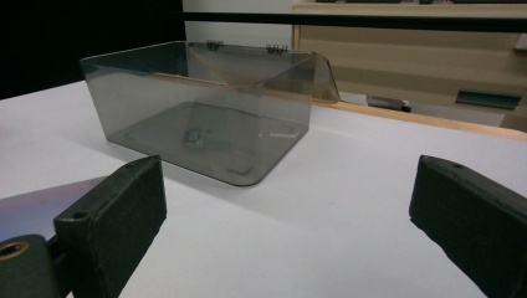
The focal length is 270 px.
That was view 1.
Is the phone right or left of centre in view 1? left
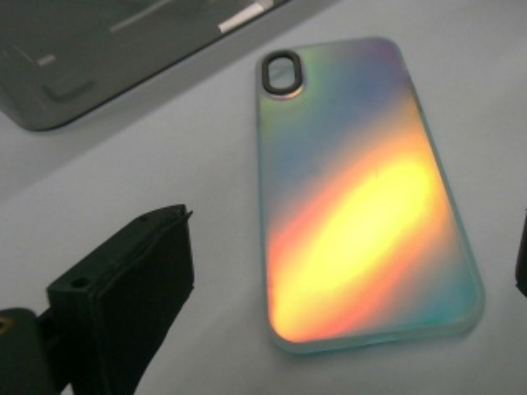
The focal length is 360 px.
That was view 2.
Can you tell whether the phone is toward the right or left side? right
